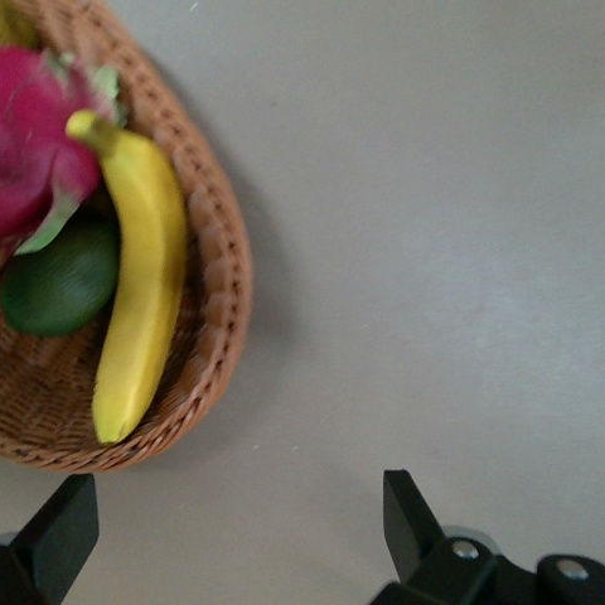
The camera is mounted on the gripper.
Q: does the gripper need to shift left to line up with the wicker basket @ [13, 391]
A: Yep
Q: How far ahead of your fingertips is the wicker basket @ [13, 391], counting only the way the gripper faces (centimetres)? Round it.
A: 17 cm
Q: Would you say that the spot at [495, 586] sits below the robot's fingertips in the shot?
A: Yep
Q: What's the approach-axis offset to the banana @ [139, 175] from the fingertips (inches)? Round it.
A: 5 in
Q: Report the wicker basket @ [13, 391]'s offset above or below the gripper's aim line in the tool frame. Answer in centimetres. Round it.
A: Down 2 cm
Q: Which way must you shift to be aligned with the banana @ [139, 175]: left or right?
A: Left
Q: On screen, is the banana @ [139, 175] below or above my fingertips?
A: Above
